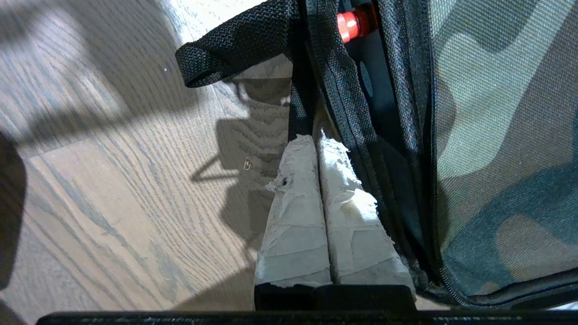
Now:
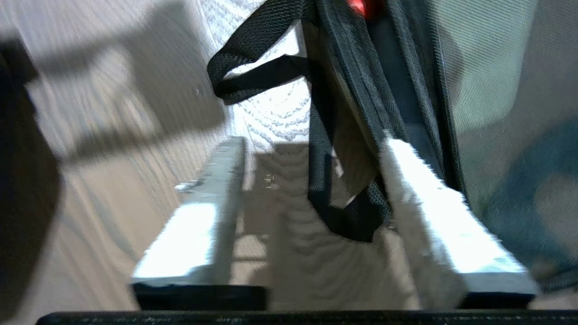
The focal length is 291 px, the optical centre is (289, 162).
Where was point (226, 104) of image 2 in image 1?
[198, 84]
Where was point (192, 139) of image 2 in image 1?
[163, 121]
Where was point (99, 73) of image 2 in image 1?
[41, 45]
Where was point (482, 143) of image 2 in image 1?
[459, 188]
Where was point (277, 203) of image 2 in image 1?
[255, 183]
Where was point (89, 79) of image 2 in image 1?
[30, 52]
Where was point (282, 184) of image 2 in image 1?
[260, 166]
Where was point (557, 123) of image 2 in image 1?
[529, 175]
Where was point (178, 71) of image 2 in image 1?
[140, 45]
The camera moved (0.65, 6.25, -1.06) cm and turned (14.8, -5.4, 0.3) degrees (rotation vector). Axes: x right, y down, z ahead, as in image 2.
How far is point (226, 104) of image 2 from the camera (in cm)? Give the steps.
Same point in image 1: (198, 84)
Lens distortion: small
Corrected for the turn = (198, 84) rotated by (-14.8, 5.4, -0.3) degrees = (230, 162)
Parallax in y = 162 − 104 = 58 px
Pixels from centre = 162 − 162 = 0 px
Depth = (focal length × move down − pixels from centre × move ahead) / parallax = (291 × 6.25 − 0 × (-1.06)) / 58 = (1818.75 − 0) / 58 = 1818.75 / 58 = 31.4 cm
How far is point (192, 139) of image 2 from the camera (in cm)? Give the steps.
Same point in image 1: (163, 121)
Lens distortion: small
Corrected for the turn = (163, 121) rotated by (-14.8, 5.4, -0.3) degrees = (195, 197)
Parallax in y = 197 − 139 = 58 px
Pixels from centre = 197 − 162 = 35 px
Depth = (focal length × move down − pixels from centre × move ahead) / parallax = (291 × 6.25 − 35 × (-1.06)) / 58 = (1818.75 − (-37.1)) / 58 = 1855.85 / 58 = 32.0 cm
